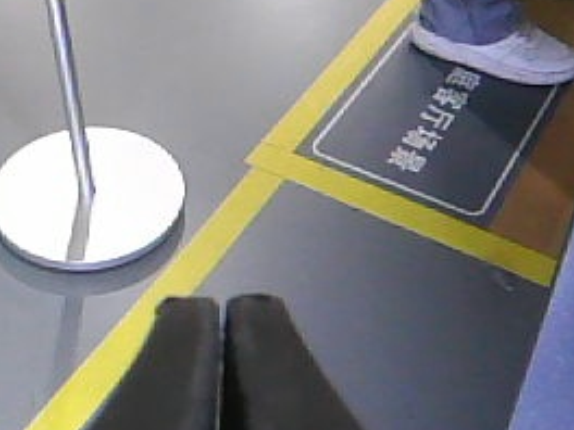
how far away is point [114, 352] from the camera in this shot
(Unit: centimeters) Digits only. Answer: 134.6
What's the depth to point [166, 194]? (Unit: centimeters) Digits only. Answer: 150.7
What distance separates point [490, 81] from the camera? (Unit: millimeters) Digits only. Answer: 1772
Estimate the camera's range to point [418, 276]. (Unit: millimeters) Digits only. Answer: 1453
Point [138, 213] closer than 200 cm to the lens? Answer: yes
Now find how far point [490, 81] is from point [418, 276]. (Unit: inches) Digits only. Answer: 18.3
